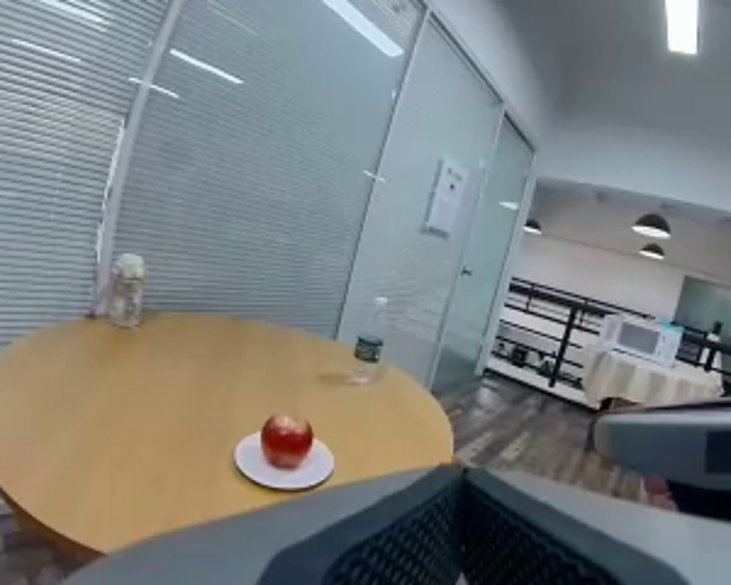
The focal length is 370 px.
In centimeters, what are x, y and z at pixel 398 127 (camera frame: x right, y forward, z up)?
(14.3, 180.9, 84.7)

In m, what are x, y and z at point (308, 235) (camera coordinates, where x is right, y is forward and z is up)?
(-0.250, 1.614, 0.246)

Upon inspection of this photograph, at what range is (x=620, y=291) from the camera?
169.41 inches

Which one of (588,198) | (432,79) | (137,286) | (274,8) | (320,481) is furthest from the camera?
(588,198)

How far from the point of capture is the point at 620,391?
6.122ft

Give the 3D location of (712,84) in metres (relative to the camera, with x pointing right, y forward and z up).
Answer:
(2.970, 2.086, 1.955)

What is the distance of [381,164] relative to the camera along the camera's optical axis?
5.910 feet

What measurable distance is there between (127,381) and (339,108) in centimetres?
131.3

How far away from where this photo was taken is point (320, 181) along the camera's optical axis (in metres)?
1.576

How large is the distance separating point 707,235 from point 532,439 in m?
4.078

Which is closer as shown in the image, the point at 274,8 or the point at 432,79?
the point at 274,8

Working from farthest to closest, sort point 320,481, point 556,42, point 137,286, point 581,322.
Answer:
point 581,322 > point 556,42 > point 137,286 > point 320,481

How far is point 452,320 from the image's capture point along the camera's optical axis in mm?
2786

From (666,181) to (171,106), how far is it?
3487 millimetres

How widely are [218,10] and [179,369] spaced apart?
110.1 cm

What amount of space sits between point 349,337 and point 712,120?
3.560 m

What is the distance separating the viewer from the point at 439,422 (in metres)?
0.792

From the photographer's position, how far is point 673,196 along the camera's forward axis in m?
2.388

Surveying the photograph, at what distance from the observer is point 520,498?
0.071 meters

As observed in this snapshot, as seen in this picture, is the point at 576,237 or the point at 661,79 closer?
the point at 661,79

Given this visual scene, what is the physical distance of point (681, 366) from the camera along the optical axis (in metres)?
1.880

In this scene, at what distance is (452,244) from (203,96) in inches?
70.98

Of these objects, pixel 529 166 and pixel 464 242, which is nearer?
pixel 464 242
